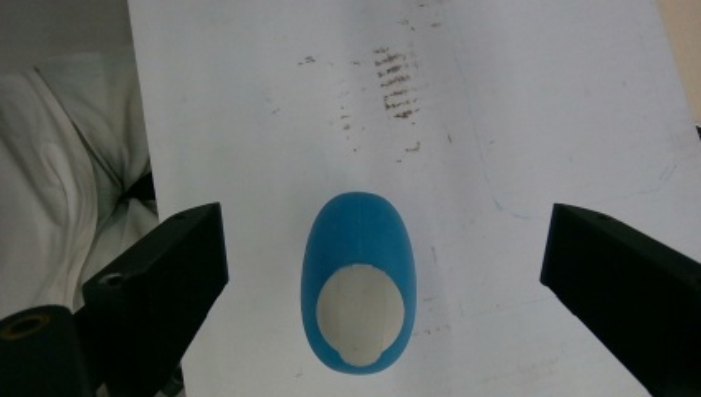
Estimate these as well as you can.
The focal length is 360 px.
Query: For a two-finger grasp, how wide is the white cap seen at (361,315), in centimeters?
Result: Approximately 3.3cm.
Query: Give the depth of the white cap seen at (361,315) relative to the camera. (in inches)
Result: Approximately 4.9in.
